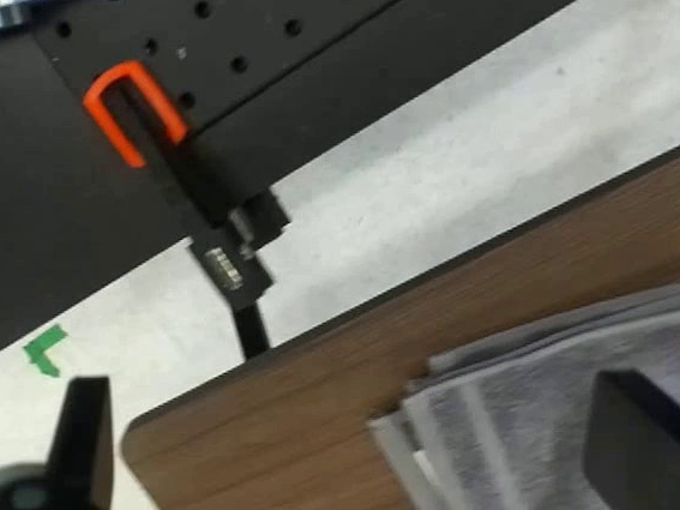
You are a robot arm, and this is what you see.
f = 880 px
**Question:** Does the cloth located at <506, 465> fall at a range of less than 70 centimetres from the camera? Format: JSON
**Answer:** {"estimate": true}

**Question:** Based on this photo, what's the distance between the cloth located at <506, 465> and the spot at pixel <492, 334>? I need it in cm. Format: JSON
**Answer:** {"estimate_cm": 7.0}

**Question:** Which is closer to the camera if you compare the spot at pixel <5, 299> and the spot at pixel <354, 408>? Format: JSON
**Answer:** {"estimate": "spot at pixel <5, 299>"}

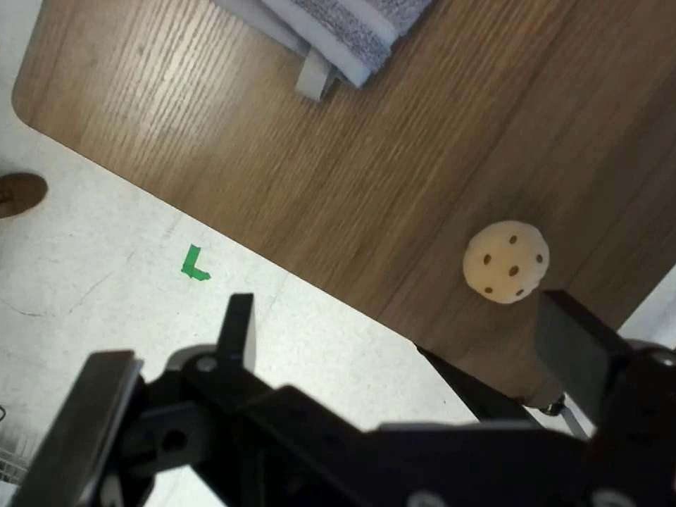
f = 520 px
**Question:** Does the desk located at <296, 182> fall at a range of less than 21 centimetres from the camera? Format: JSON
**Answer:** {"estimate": false}

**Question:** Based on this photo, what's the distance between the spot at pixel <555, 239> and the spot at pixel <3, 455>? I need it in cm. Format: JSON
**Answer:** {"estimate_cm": 144.8}

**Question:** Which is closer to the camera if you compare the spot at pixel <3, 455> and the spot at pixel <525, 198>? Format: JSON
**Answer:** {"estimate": "spot at pixel <525, 198>"}

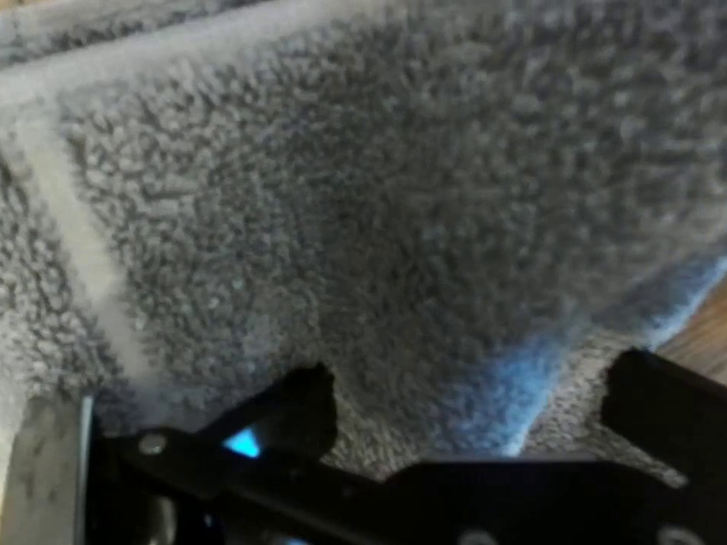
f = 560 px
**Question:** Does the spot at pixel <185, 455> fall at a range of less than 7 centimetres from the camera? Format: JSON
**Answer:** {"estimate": false}

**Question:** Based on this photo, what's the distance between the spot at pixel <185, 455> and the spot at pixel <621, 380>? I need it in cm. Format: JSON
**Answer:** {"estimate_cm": 11.0}

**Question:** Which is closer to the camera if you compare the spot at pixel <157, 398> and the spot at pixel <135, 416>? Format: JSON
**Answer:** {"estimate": "spot at pixel <135, 416>"}

